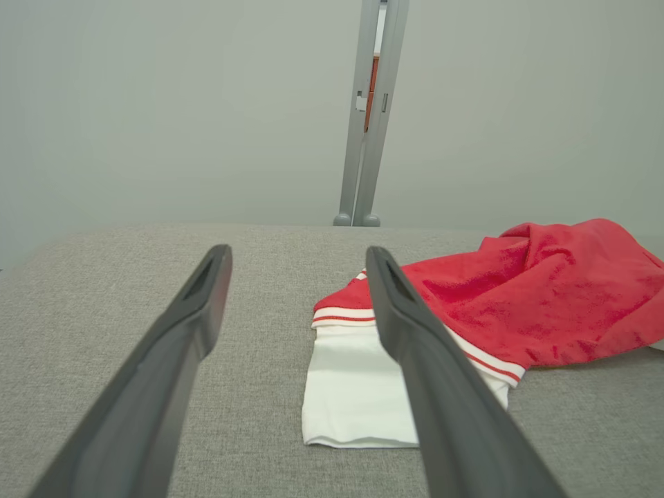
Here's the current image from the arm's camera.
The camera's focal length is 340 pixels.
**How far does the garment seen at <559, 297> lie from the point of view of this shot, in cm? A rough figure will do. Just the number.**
29

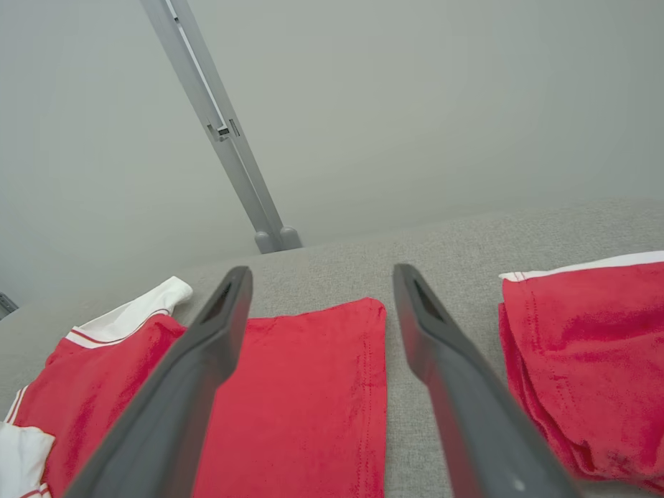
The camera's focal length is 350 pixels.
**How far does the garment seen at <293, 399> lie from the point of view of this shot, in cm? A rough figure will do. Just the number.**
29

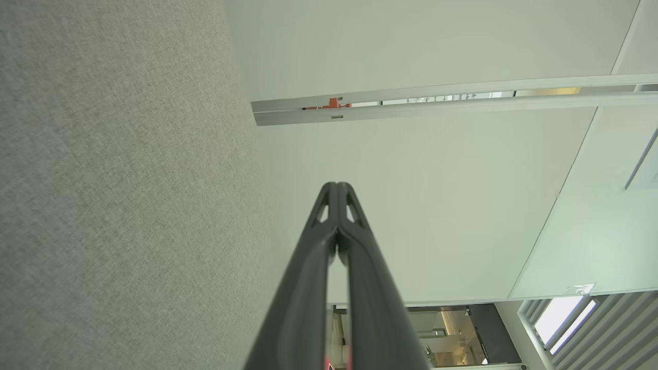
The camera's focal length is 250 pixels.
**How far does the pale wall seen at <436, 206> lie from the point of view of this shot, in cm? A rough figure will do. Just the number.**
89

